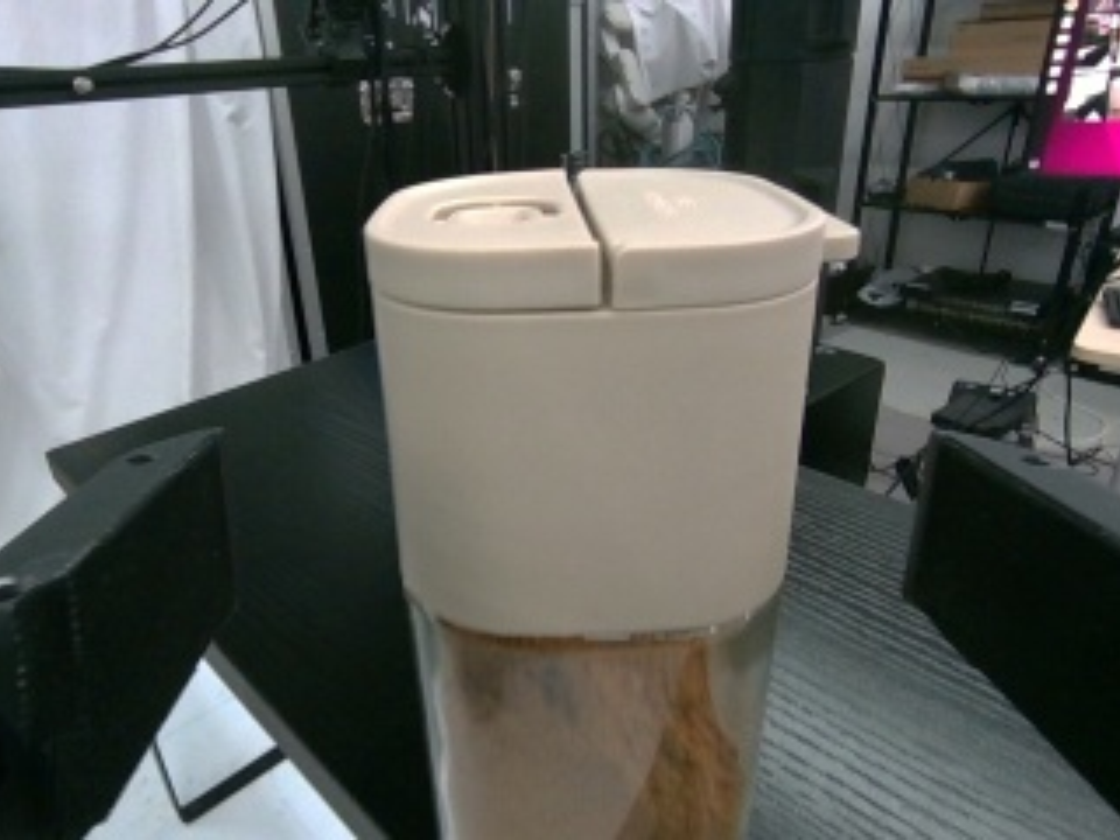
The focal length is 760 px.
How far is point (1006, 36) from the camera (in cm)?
236.6
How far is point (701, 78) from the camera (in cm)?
248.6
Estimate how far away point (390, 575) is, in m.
0.239
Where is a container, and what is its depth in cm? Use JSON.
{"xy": [596, 302], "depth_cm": 8.4}
